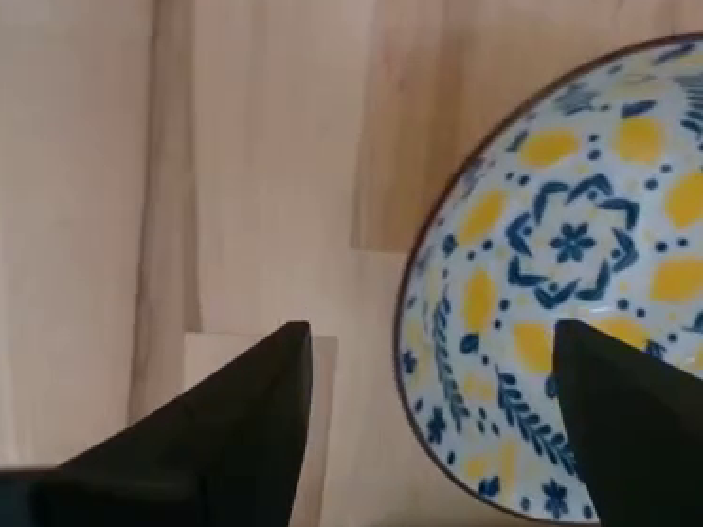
Q: Estimate depth: the surface at (292, 419). Answer in m.
A: Depth: 0.09 m.
Q: How far is the surface at (162, 143) from the surface at (156, 376)? Answer in m.
A: It's about 0.07 m.
Q: Could you estimate how far the surface at (487, 302) is from the camera? Answer in m.
A: That's 0.18 m.
Q: From where this photo was taken, how far away is the surface at (372, 353)? Answer in m.
A: Maybe 0.19 m.
Q: The surface at (641, 412): more than 0.05 m from the lens or not? Answer yes or no.
A: yes
Q: Who is nearer to the camera, the surface at (156, 376) or the surface at (162, 143)?
A: The surface at (162, 143), it seems.
